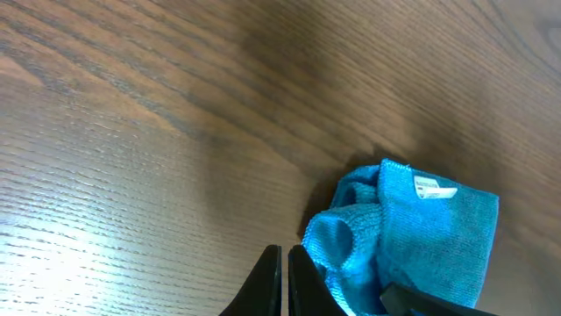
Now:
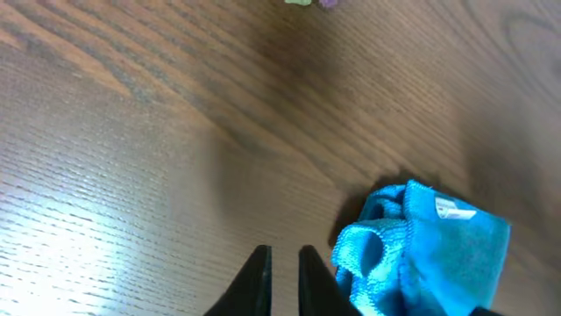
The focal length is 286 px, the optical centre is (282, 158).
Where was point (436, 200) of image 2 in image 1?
[415, 179]
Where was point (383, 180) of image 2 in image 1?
[355, 161]
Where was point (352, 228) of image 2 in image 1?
[320, 218]
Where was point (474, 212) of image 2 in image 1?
[457, 189]
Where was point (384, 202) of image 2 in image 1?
[356, 185]
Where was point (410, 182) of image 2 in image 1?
[384, 161]
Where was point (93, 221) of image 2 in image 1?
[13, 235]
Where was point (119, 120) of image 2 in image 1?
[33, 116]
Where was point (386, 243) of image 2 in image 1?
[356, 232]
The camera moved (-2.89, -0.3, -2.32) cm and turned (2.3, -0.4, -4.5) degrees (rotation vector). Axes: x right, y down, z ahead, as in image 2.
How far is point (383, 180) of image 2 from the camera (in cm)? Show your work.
Same point in image 1: (355, 161)
Lens distortion: small
With the camera's turn undone = (355, 161) rotated by (-2.3, 0.4, 4.5) degrees = (356, 178)
Disparity in x = 356 - 383 = -27 px
Pixels from centre = 356 - 282 = 74 px
Depth = (focal length * move right - pixels from centre * move ahead) / disparity = (286 * (-2.89) - 74 * (-2.32)) / (-27) = (-826.54 - (-171.68)) / (-27) = -654.86 / (-27) = 24.3 cm
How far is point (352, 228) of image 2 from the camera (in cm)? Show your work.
Same point in image 1: (320, 218)
Lens distortion: small
With the camera's turn undone = (320, 218) rotated by (-2.3, 0.4, 4.5) degrees = (317, 233)
Disparity in x = 317 - 352 = -35 px
Pixels from centre = 317 - 282 = 35 px
Depth = (focal length * move right - pixels from centre * move ahead) / disparity = (286 * (-2.89) - 35 * (-2.32)) / (-35) = (-826.54 - (-81.2)) / (-35) = -745.34 / (-35) = 21.3 cm
